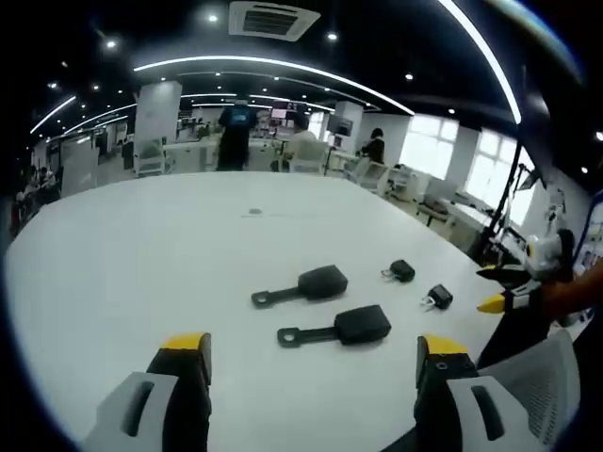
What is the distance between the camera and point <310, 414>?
Looks like 15.4 centimetres.
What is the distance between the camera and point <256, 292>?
Looks like 29.9 centimetres.
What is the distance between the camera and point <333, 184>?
Looks like 107.0 centimetres.
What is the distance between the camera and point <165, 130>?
Looks like 313.4 centimetres.
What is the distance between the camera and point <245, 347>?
Looks like 21.4 centimetres.
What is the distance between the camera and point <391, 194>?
Looks like 445.9 centimetres.
